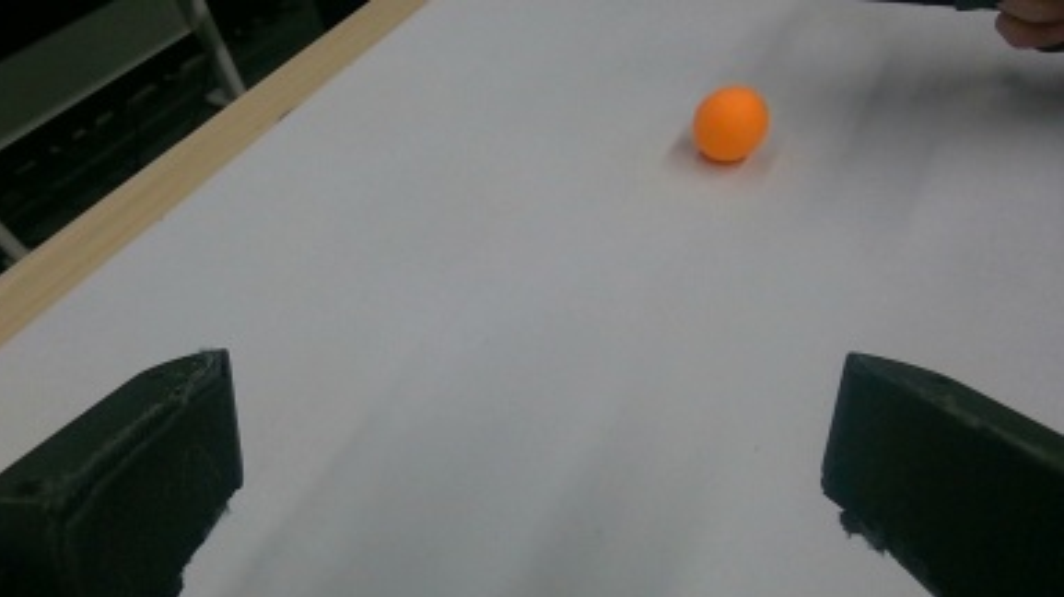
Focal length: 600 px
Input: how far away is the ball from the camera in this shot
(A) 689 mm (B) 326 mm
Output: (B)
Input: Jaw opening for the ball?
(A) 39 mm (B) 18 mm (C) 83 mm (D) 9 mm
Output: (A)
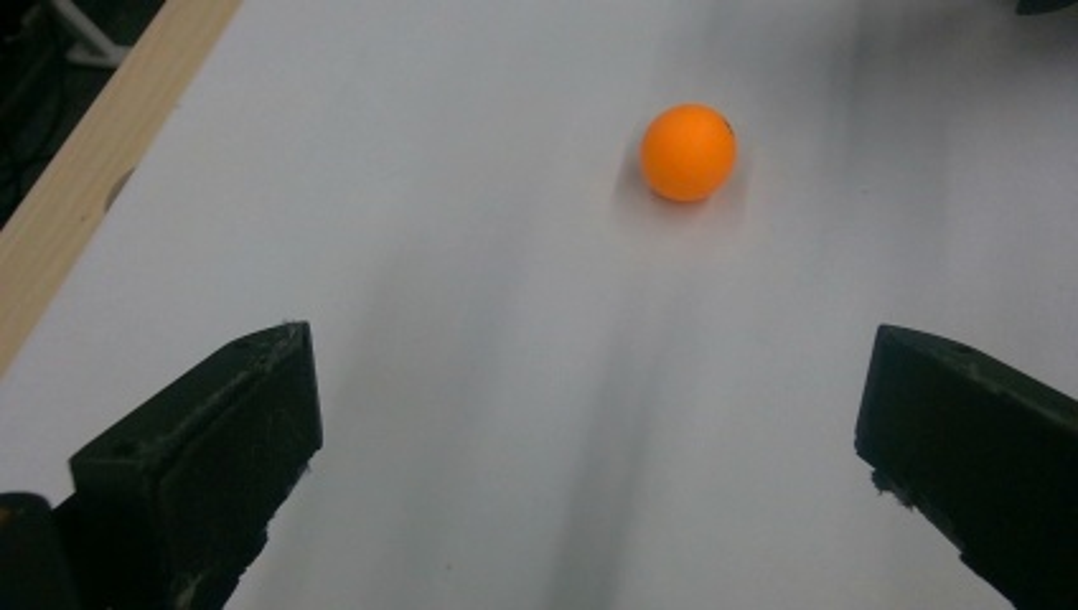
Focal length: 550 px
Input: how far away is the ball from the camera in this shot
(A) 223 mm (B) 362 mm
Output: (A)
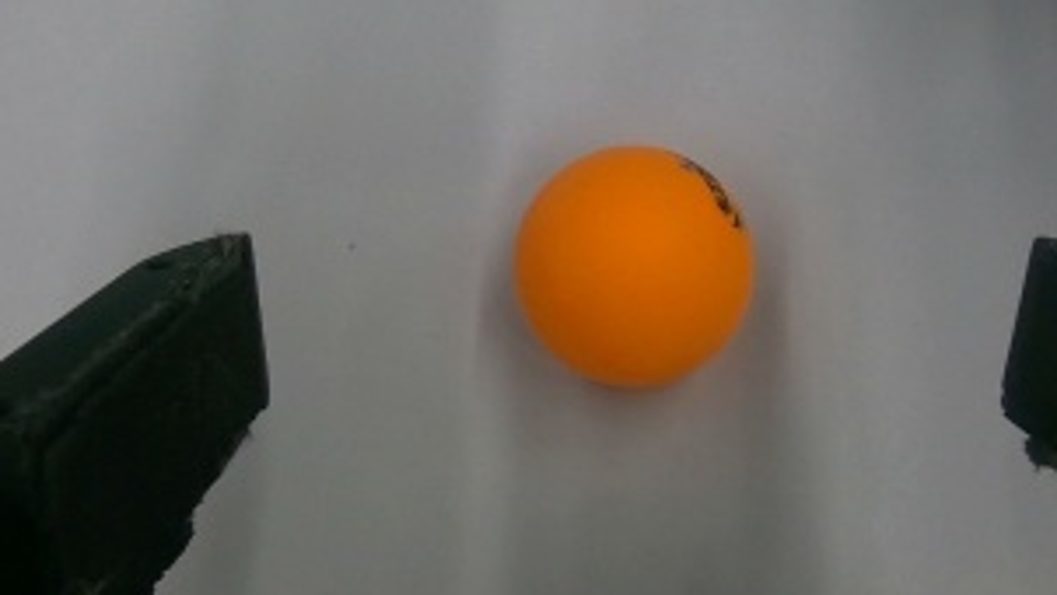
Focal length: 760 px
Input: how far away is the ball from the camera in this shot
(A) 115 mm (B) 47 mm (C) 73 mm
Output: (A)
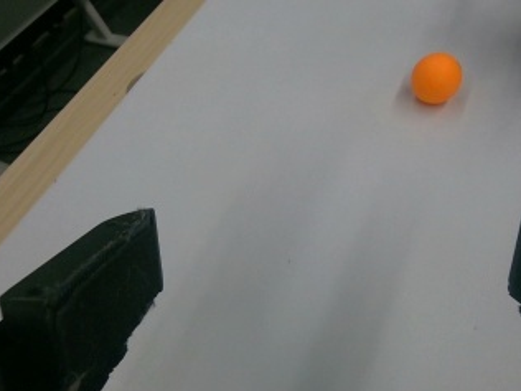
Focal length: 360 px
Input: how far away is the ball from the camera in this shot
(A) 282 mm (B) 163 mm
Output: (A)
